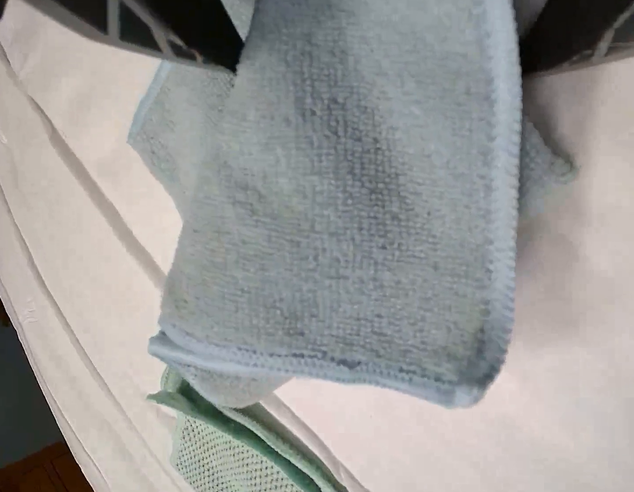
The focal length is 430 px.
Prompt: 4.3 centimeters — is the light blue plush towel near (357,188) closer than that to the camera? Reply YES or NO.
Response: NO

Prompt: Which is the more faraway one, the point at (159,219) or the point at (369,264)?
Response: That's the point at (159,219).

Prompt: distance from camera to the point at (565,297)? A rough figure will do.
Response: It's 10 centimeters away.

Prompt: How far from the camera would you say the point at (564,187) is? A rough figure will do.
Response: About 9 centimeters.

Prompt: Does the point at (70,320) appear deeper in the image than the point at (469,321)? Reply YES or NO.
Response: YES

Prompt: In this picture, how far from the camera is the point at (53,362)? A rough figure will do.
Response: Close to 59 centimeters.

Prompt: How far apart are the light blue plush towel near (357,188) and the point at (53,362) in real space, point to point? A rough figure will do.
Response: They're about 64 centimeters apart.

